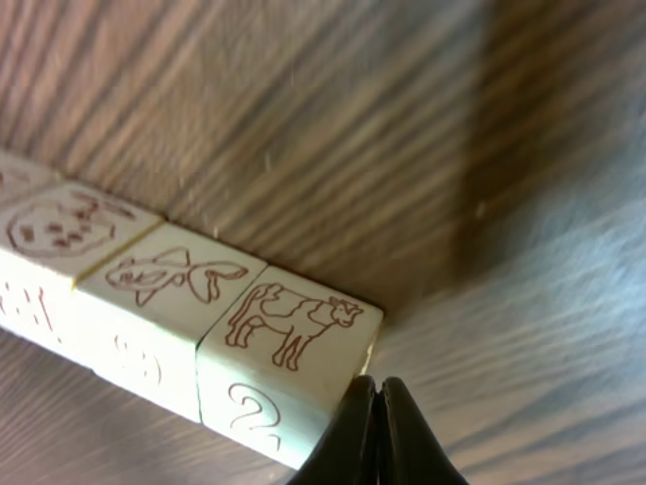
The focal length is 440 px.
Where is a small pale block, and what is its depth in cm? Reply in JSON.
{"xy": [31, 249], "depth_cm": 9.6}
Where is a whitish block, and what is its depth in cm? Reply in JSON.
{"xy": [281, 354], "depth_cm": 8.9}
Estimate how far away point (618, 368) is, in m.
0.093
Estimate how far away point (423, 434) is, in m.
0.067
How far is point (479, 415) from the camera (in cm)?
11.3
